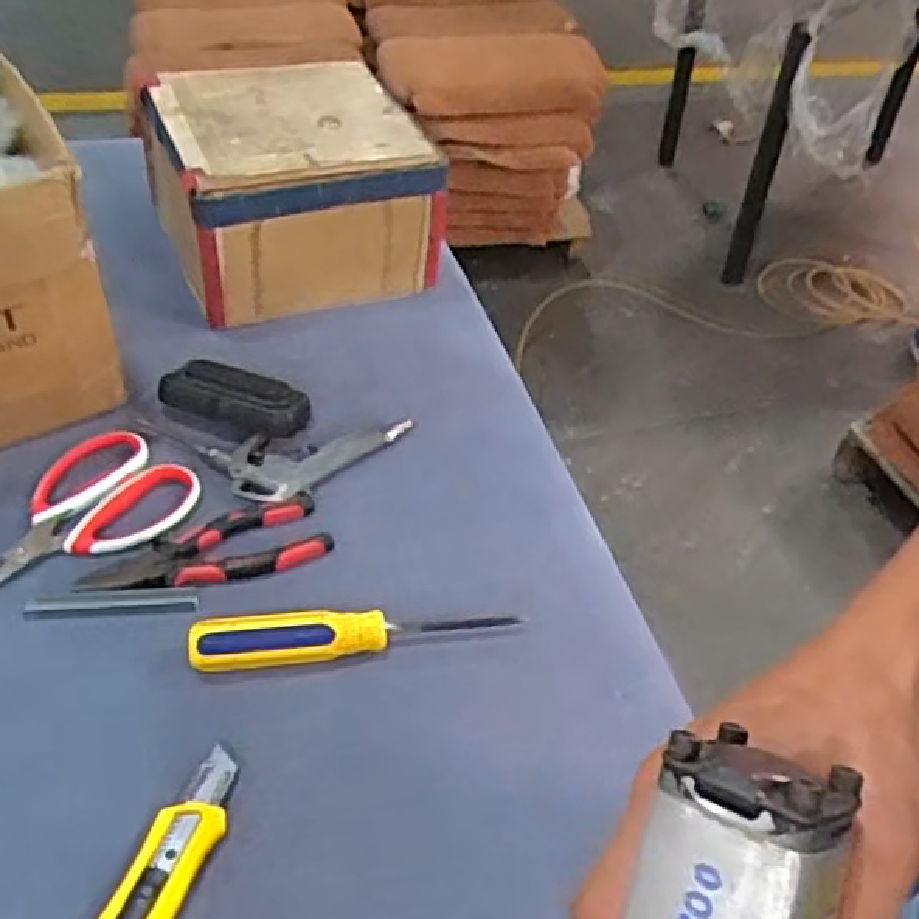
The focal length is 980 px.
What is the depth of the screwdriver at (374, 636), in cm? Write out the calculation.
Opposite edges: (187, 647), (521, 619)
True span across the view ≈ 20.1 cm
Span in the image = √((521 − 187)² + (647 − 619)²) = 335 px
Distance = focal length × true span / span in the image = 980 × 20.1 / 335 = 58.8 cm
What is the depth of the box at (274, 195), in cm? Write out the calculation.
Opposite edges: (150, 191), (446, 191)
True span across the view ≈ 25.9 cm
Span in the image = 446 − 150 = 296 px
Distance = focal length × true span / span in the image = 980 × 25.9 / 296 = 85.8 cm
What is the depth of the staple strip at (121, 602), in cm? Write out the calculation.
Opposite edges: (25, 605), (199, 599)
True span across the view ≈ 10.6 cm
Span in the image = √((199 − 25)² + (605 − 599)²) = 174 px
Distance = focal length × true span / span in the image = 980 × 10.6 / 174 = 59.7 cm
